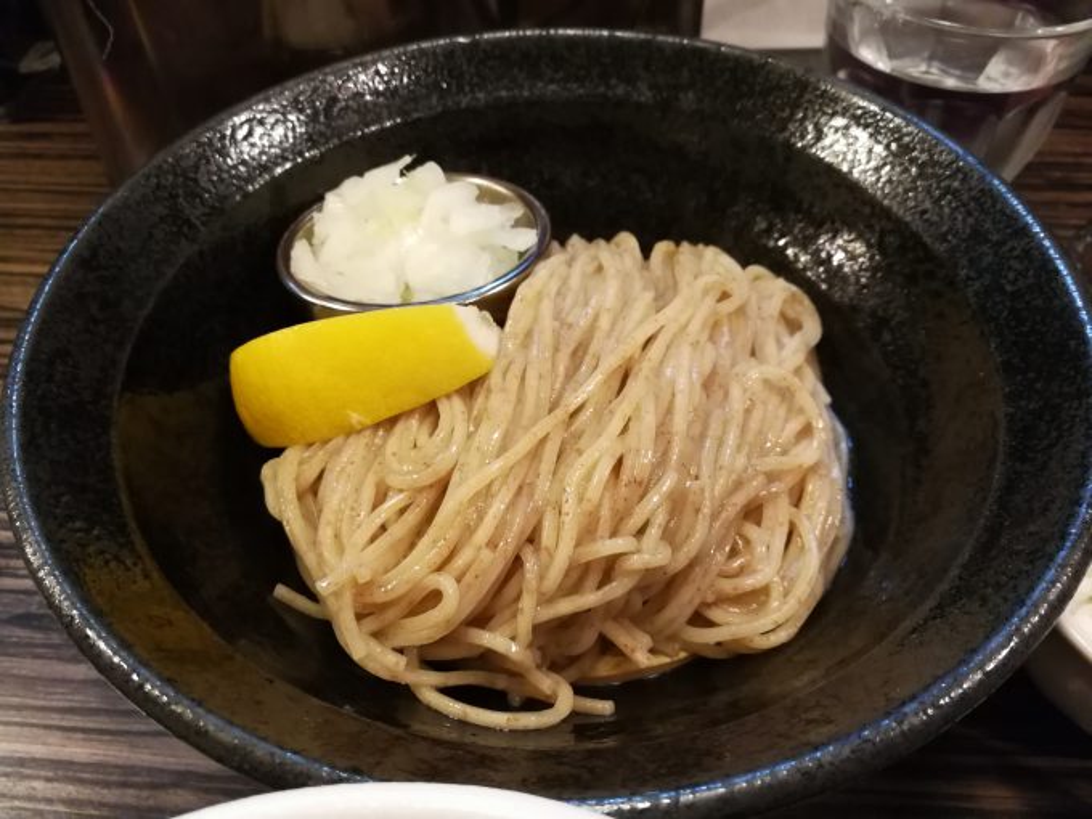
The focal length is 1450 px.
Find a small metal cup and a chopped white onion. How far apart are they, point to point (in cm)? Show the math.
Small metal cup: pixel (476, 296), depth ≈ 33.6 cm
Chopped white onion: pixel (408, 236), depth ≈ 34.6 cm
Offset in the image plane ≈ 2.2 cm
Depth offset = 34.6 − 33.6 = 1.0 cm
Total distance = √(offset in the image plane² + depth offset²) = √(2.2² + 1.0²) = 2.4 cm
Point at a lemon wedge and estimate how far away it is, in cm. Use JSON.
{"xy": [355, 370], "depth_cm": 31.0}
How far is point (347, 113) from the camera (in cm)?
35.8
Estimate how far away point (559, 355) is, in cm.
32.7
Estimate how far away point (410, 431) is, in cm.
31.9
